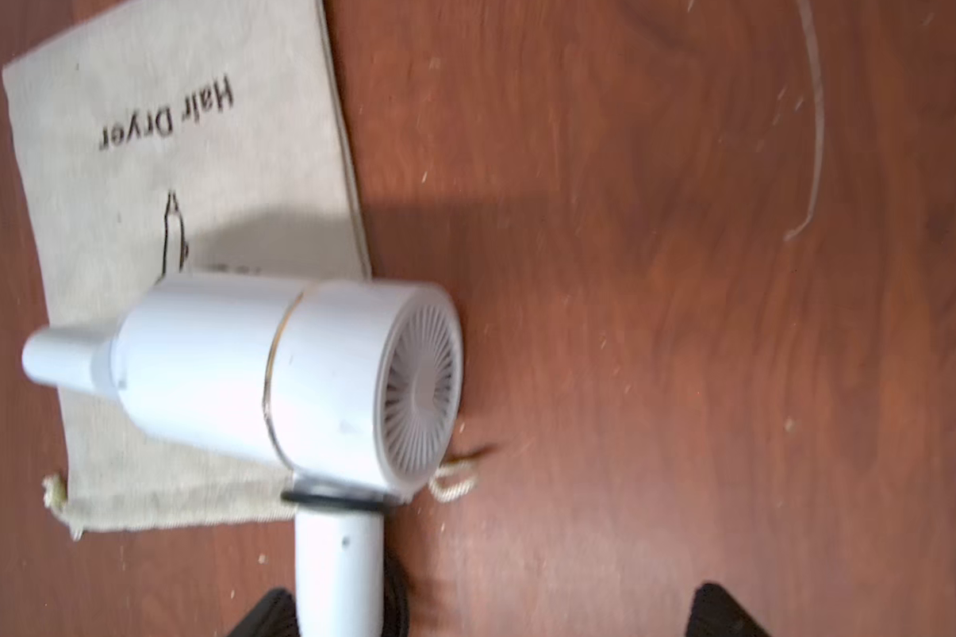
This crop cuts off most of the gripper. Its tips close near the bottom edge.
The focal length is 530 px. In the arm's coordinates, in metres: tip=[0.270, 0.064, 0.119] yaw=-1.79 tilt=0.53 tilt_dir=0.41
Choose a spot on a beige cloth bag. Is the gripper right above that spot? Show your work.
Beige cloth bag: pixel (176, 117)
Where the gripper would land: (600, 449)
Gap right in the image ≈ -0.205 m
Gap up in the image ≈ 0.133 m
Image right, in the arm's axes = (cos(yaw), sin(yaw)) = (cos(-1.79), sin(-1.79)) = (-0.217, -0.976)
Image up, in the arm's axes = (-sin(yaw), cos(yaw)) = (0.976, -0.217)
Move = gap right * image right + gap up * image up = -0.205 * (-0.217, -0.976) + 0.133 * (0.976, -0.217) = (0.174, 0.171) m
Goal = tip + move = (0.270, 0.064) + (0.174, 0.171) = (0.444, 0.235) m
Length of the move = sqrt(0.174^2 + 0.171^2) = 0.244 m
Lined up (within 0.02 m)? 0.244 >= 0.02, so no
